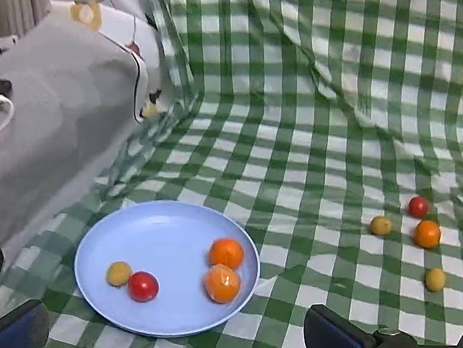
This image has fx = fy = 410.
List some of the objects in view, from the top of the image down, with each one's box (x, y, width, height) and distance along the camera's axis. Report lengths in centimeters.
red ball: [407, 196, 23, 22]; 50.3 cm
blue plate: [74, 201, 185, 136]; 48.0 cm
yellow-green fruit: [370, 216, 22, 21]; 48.5 cm
orange fruit: [414, 220, 27, 29]; 45.7 cm
orange fruit: [208, 238, 36, 32]; 43.4 cm
yellow-green fruit: [106, 261, 26, 26]; 42.0 cm
orange fruit: [204, 264, 37, 39]; 40.1 cm
yellow-green fruit: [425, 268, 21, 24]; 40.8 cm
red ball: [127, 271, 31, 31]; 40.1 cm

